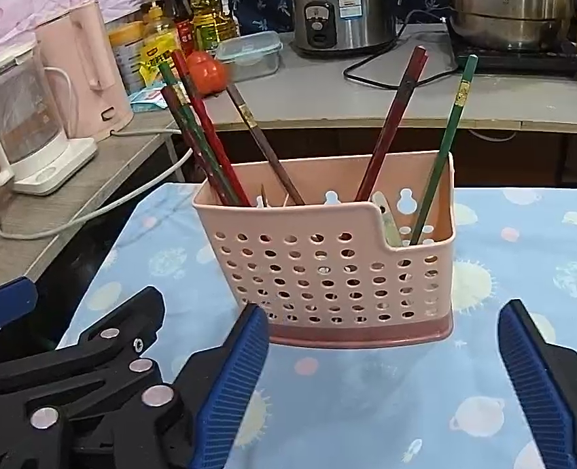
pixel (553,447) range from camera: 0.064 meters
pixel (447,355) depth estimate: 0.316 meters
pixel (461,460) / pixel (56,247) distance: 0.493 meters
